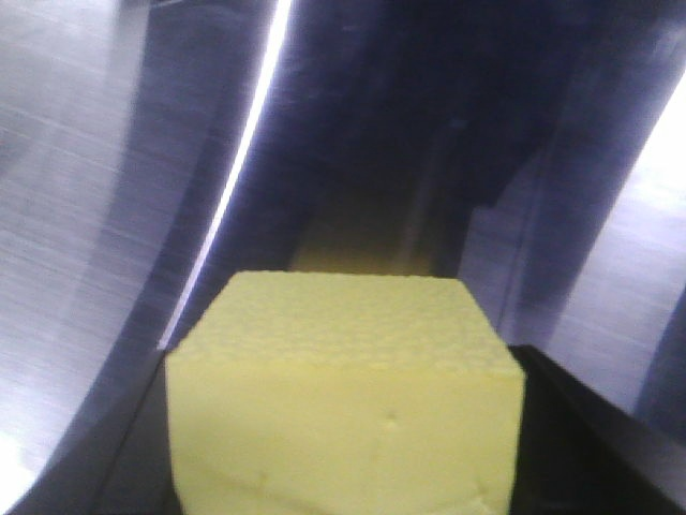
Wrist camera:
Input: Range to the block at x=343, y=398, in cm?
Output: Approximately 6.8cm
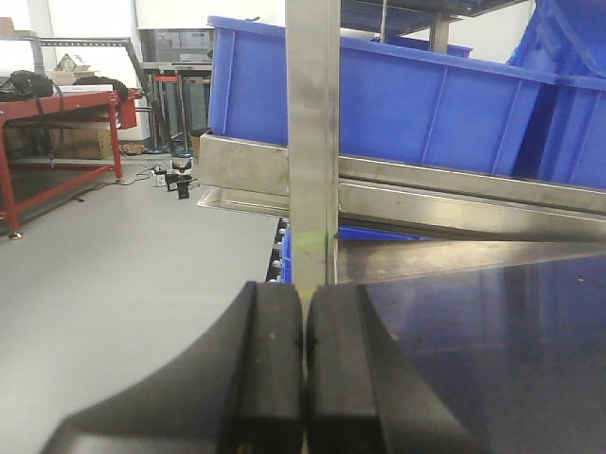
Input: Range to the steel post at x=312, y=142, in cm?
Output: Approximately 58.3cm
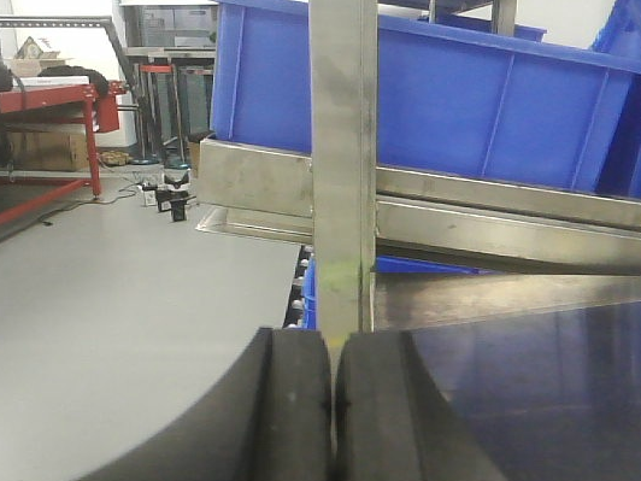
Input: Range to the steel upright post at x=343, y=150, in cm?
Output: Approximately 58.3cm
